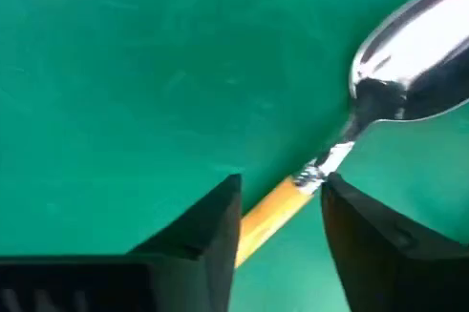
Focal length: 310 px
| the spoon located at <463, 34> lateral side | right |
